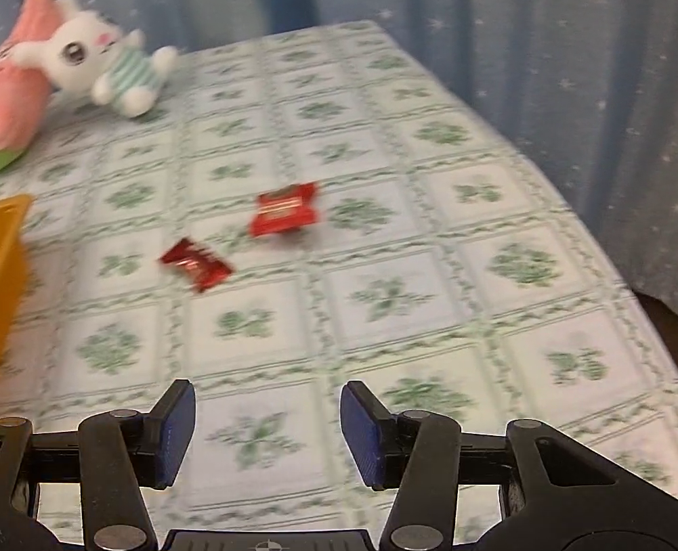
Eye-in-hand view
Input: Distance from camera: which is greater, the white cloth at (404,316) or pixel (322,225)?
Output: pixel (322,225)
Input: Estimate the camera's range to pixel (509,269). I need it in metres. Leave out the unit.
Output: 0.344
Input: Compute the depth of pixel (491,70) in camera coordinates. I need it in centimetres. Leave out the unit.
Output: 80.7
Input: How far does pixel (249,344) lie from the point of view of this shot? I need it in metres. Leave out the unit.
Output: 0.320
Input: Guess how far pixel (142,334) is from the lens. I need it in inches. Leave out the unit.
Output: 13.1
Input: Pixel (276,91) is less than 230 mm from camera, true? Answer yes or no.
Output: No.
